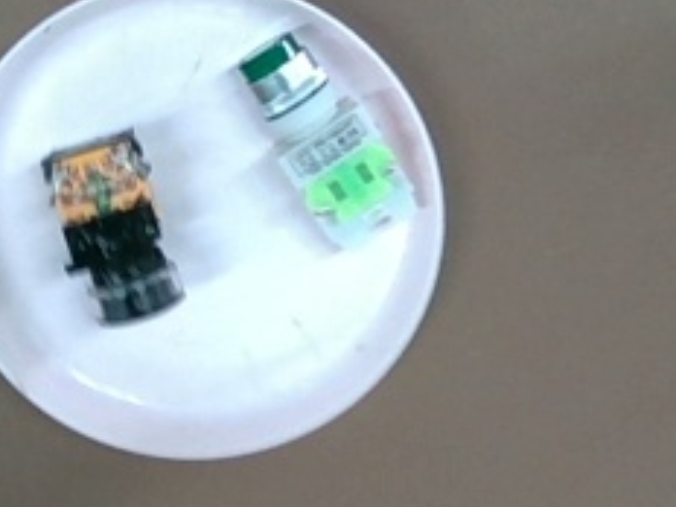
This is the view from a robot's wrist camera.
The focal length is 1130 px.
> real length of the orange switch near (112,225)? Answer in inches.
Roughly 2.6 in.
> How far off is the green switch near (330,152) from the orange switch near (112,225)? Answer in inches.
About 3.3 in apart.
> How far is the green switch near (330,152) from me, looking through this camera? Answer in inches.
Its depth is about 16.0 in.
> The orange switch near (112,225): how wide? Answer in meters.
roughly 0.034 m
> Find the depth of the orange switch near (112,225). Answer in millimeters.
408 mm, roughly.
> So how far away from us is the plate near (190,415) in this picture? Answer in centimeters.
45.4 cm or so.
